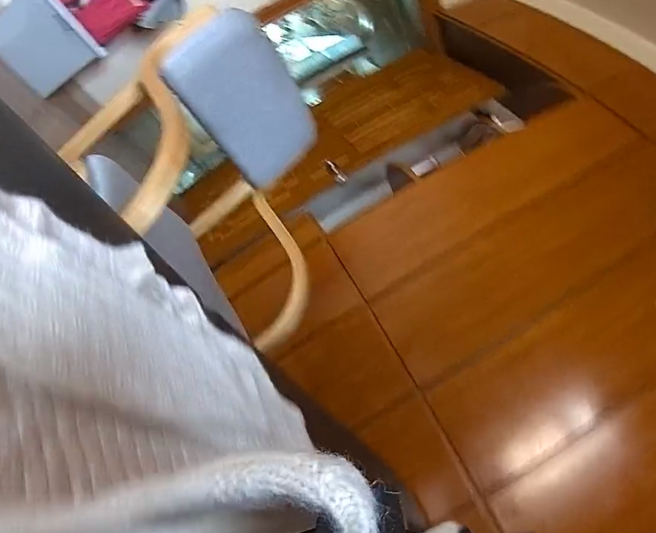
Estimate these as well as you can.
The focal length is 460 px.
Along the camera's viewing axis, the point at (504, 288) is 142 centimeters out.
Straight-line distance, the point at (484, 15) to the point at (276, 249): 194 centimeters.
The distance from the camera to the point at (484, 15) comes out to 238 centimeters.
